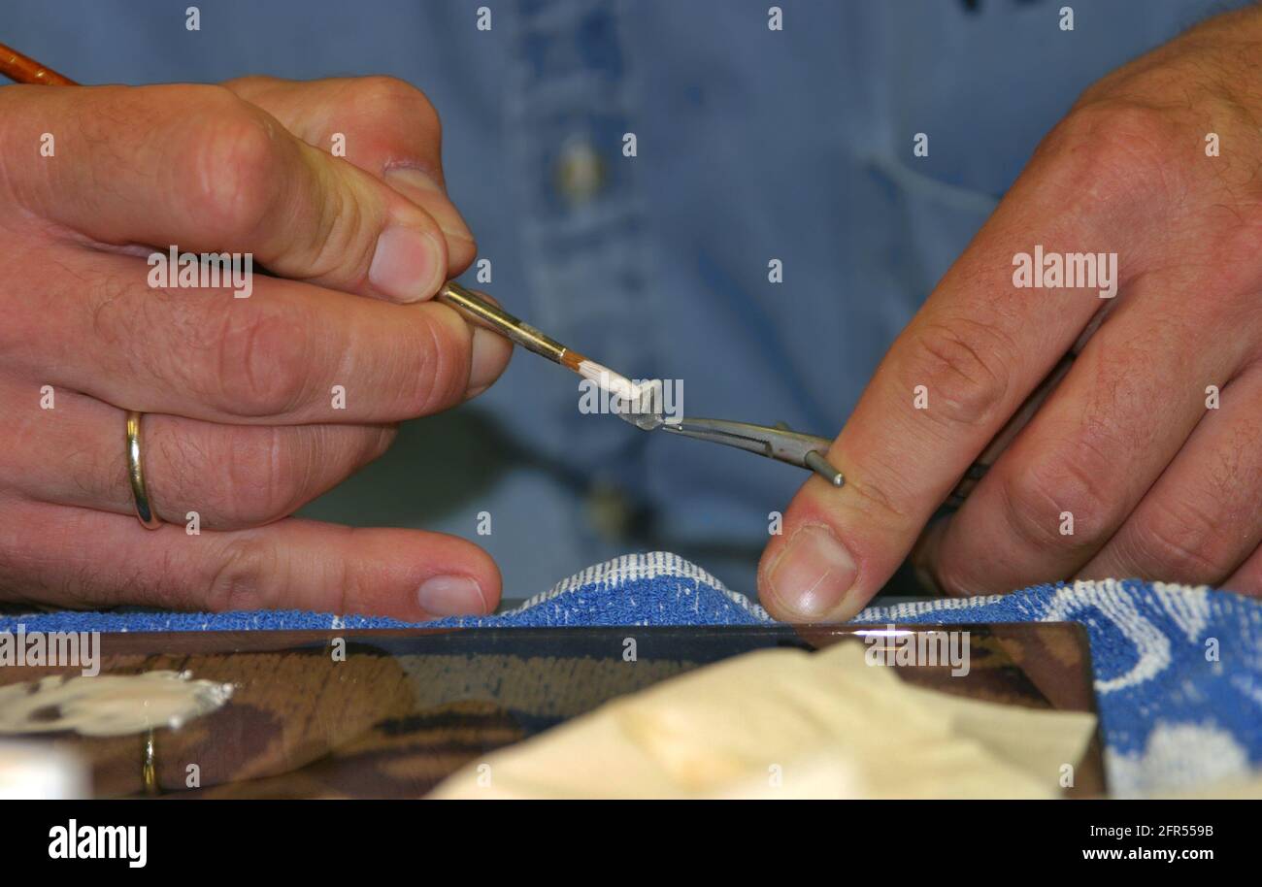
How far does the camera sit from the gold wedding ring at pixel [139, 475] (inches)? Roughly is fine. 13 inches
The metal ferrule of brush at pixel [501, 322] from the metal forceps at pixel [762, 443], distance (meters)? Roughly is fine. 0.05 meters
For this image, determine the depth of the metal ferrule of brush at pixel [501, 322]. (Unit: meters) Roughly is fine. 0.33 meters
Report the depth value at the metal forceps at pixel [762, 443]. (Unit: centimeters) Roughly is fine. 32 centimeters
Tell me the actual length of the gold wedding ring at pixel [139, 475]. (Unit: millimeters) 21 millimeters
